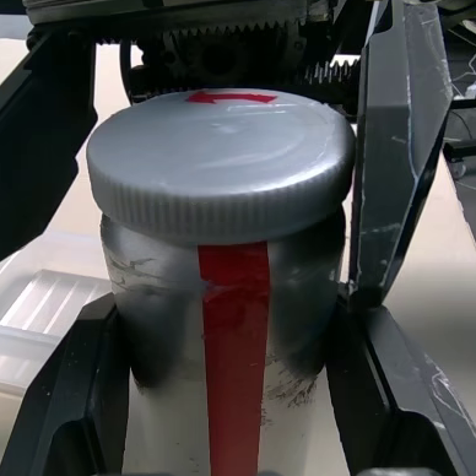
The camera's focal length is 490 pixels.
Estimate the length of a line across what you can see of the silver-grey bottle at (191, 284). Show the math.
Physical size ≈ 4.7 cm
Edges: (110, 276), (334, 300)
Size in the image = √((334 − 110)² + (300 − 276)²) = 225 px
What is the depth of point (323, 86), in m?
0.144
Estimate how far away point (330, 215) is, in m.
0.089
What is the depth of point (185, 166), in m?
0.084
